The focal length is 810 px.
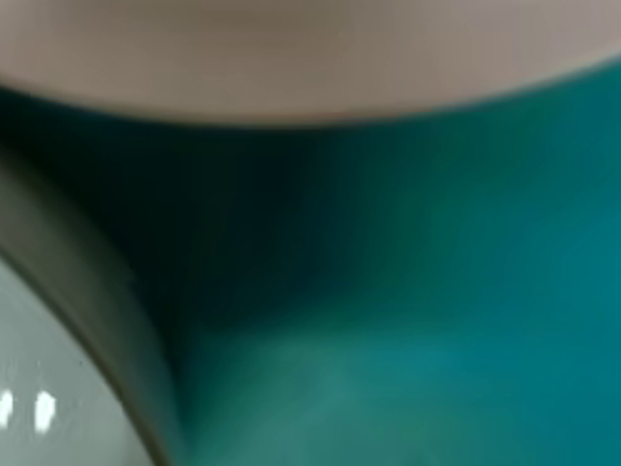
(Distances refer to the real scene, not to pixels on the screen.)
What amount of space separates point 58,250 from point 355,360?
4.6 cm

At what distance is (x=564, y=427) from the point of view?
125 mm

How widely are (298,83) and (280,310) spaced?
0.04m

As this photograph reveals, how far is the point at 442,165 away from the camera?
0.11 meters

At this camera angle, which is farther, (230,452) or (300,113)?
(230,452)

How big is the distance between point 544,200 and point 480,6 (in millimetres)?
29

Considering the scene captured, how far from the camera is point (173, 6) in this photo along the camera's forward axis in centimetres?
10.1

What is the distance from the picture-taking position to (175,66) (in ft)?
0.32

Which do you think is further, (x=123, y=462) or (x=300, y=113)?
(x=123, y=462)

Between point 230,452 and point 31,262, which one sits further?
point 230,452

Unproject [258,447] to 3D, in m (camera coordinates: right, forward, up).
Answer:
(-0.008, 0.127, -0.034)

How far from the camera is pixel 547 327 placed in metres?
0.12

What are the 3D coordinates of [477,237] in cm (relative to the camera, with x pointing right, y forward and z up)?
(2.3, 11.6, -0.1)

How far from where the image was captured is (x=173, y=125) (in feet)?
0.37

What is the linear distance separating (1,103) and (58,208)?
0.67 inches

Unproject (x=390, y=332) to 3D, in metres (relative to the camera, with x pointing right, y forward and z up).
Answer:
(0.011, 0.121, -0.015)

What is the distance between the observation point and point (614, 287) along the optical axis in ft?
0.39

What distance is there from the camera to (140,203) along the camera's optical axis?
0.12 metres

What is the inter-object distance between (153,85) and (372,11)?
2.8cm

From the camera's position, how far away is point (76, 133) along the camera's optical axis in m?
0.11

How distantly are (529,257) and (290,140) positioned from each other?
0.04 meters
